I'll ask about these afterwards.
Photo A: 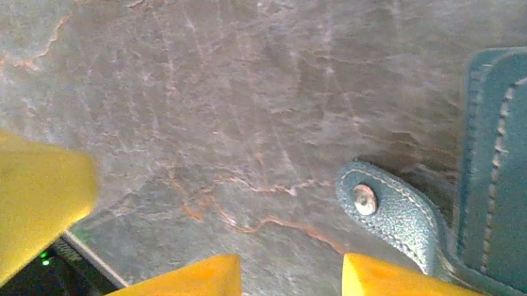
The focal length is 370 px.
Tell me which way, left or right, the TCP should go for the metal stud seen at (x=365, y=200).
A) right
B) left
A
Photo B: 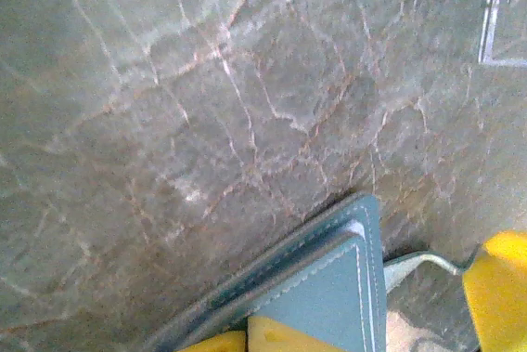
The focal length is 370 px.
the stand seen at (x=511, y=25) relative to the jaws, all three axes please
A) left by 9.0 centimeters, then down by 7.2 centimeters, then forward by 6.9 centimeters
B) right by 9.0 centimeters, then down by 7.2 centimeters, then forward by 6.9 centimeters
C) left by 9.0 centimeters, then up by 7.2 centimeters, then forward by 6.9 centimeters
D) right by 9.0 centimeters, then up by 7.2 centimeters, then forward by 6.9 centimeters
D
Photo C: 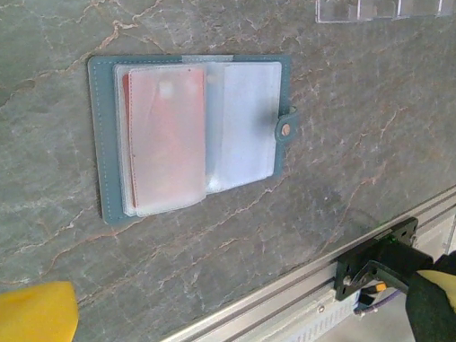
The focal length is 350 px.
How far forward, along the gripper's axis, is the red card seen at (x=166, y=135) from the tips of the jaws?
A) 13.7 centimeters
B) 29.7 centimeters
A
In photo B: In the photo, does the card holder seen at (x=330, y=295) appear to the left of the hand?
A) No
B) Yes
A
